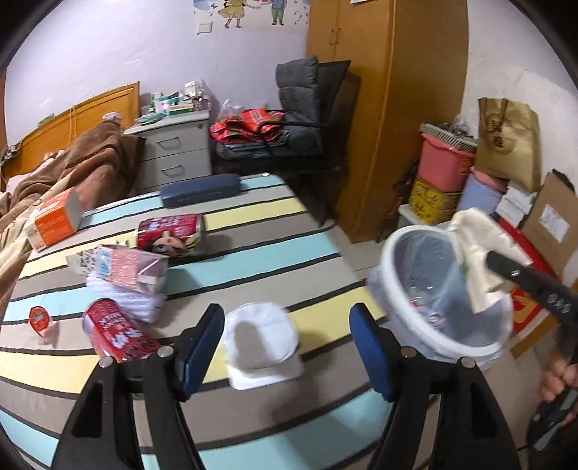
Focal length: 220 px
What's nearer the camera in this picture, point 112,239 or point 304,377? point 304,377
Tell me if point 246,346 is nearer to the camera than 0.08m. No.
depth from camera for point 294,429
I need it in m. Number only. 0.125
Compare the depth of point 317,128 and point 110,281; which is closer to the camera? point 110,281
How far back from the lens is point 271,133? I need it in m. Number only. 0.735
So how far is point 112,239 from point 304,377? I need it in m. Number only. 0.328
